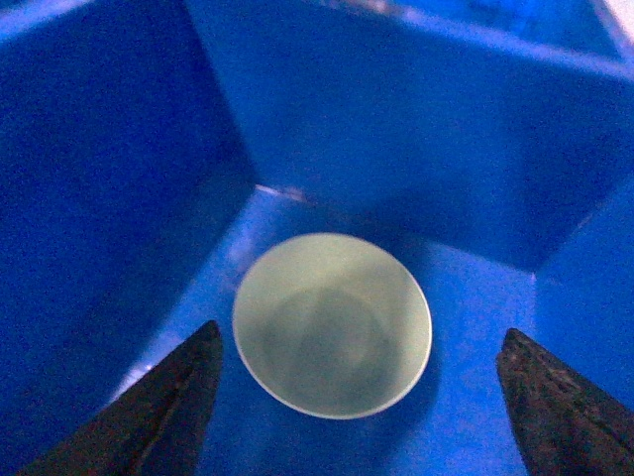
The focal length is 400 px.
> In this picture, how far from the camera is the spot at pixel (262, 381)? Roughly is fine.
That's 23 cm.
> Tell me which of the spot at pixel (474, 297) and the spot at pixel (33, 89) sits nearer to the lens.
The spot at pixel (33, 89) sits closer.
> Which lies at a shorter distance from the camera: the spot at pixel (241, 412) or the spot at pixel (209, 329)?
The nearer one is the spot at pixel (209, 329).
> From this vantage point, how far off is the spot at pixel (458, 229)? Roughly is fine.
33 cm from the camera.
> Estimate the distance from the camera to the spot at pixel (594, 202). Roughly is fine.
It's roughly 28 cm from the lens.
